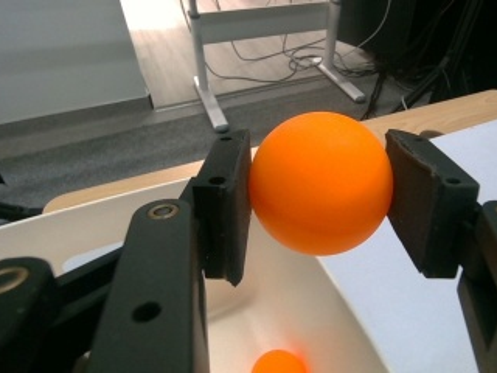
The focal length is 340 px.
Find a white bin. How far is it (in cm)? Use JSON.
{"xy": [61, 229], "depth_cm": 18.6}
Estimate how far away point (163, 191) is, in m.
0.202
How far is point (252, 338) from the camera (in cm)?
27.9
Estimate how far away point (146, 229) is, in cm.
7.0
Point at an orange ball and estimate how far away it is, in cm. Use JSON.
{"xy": [320, 182], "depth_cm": 9.7}
